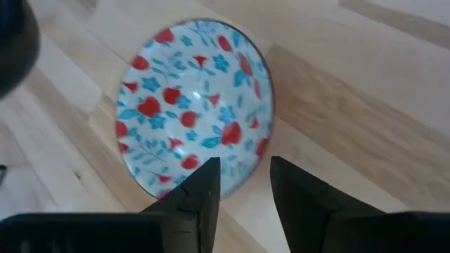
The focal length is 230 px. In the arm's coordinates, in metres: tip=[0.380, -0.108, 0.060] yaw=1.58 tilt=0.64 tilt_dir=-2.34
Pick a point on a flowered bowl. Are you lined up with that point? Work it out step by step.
Flowered bowl: at (195, 106)
Spot straight below the gripper: (284, 161)
Offset right in the picture ≈ -0.070 m
Offset up in the picture ≈ 0.045 m
Picture right, in the arm's axes = (cos(yaw), sin(yaw)) = (cos(1.58), sin(1.58)) = (-0.009, 1.000)
Picture up, in the arm's axes = (-sin(yaw), cos(yaw)) = (-1.000, -0.009)
Move = offset right × picture right + offset up × picture up = -0.070 × (-0.009, 1.000) + 0.045 × (-1.000, -0.009) = (-0.044, -0.070) m
Goal = tip + move = (0.380, -0.108) + (-0.044, -0.070) = (0.336, -0.178) m
Length of the move = √((-0.044)² + (-0.070)²) = 0.083 m
Lined up (within 0.02 m)? 0.083 ≥ 0.02, so no
